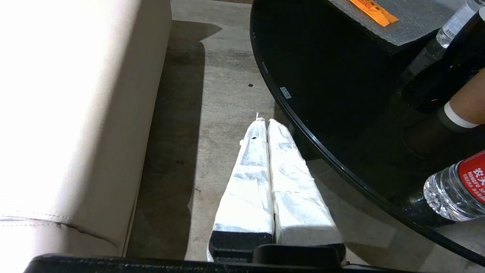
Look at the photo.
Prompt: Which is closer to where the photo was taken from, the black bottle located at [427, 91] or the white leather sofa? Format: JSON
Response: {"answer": "white leather sofa"}

